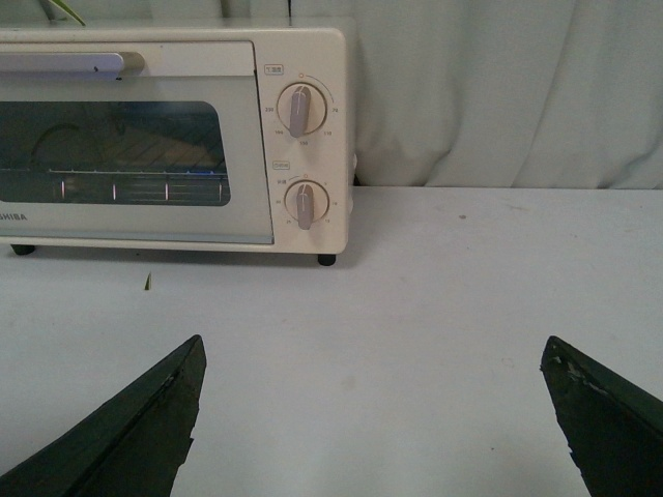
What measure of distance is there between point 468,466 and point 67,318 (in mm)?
320

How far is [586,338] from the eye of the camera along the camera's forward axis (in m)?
0.320

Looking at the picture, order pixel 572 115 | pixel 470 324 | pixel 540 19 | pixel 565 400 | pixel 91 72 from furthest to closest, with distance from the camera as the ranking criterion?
pixel 572 115, pixel 540 19, pixel 470 324, pixel 91 72, pixel 565 400

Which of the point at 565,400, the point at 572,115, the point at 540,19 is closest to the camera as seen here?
the point at 565,400

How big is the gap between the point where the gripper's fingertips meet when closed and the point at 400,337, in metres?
0.229

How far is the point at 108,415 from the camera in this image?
0.071m

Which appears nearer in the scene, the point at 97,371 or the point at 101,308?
the point at 97,371

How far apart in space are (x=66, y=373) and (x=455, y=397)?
0.881 feet

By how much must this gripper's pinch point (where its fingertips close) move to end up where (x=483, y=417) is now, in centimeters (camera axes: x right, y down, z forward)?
(8.7, 8.1, 15.7)

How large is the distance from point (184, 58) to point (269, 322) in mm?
205

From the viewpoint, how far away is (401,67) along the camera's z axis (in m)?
0.466

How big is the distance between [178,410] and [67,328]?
0.302 metres

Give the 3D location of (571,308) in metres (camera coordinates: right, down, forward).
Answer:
(0.206, 0.047, 0.352)

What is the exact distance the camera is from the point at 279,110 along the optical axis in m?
0.302

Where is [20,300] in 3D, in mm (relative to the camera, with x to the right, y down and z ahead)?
(-272, 41, 357)

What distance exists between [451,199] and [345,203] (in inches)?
9.71

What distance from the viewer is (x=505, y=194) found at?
1.811 ft

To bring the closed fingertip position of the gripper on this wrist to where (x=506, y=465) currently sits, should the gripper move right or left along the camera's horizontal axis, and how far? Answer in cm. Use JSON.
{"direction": "right", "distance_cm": 9.1}

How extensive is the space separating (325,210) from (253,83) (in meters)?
0.111

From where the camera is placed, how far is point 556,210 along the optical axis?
513 mm

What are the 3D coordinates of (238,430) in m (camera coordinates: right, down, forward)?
(-0.057, 0.108, 0.250)

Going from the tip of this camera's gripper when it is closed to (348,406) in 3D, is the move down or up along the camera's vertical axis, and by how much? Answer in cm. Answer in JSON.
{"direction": "down", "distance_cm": 7.6}

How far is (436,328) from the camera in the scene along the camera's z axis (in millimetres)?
329

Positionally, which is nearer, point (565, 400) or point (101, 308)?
point (565, 400)

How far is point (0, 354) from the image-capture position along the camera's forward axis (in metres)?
0.302

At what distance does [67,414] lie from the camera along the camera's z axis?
0.848 ft

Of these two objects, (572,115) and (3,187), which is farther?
(572,115)
